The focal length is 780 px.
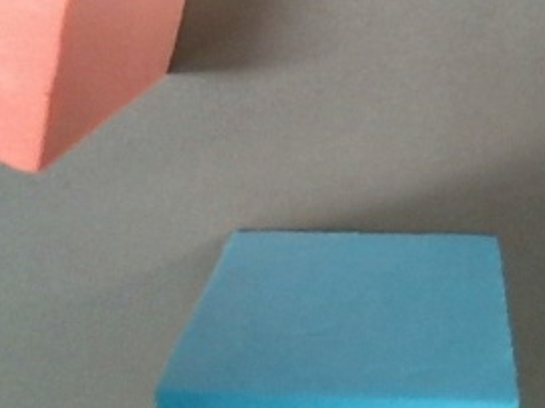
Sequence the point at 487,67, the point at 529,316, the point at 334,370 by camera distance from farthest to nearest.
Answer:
1. the point at 529,316
2. the point at 487,67
3. the point at 334,370

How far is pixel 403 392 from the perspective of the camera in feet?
0.410

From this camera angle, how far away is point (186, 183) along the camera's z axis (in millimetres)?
184

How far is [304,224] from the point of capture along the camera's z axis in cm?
18.3

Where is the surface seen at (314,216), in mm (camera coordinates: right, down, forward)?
(10, 3, 182)

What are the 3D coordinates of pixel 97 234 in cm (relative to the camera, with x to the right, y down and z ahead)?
(-4.1, 0.7, 19.5)

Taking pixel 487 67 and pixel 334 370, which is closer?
pixel 334 370

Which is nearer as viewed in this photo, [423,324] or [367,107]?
[423,324]

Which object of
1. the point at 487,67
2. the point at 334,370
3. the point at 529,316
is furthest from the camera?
the point at 529,316

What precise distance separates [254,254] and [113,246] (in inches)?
1.59

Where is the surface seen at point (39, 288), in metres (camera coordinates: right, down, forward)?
(-0.057, 0.021, 0.204)

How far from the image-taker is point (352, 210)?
0.587 ft

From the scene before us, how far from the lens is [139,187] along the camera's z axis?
0.187m

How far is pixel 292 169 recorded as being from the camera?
178 millimetres

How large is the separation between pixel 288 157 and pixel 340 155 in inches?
0.47

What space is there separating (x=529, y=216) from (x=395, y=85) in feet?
0.142

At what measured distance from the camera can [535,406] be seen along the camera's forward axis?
19.3 centimetres

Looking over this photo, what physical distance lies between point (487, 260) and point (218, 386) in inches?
2.60

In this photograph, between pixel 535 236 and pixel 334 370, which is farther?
pixel 535 236

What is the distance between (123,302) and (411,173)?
80 millimetres

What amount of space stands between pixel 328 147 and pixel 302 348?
53 millimetres

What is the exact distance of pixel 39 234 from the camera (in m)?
0.198

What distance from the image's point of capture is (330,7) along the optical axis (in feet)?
0.527
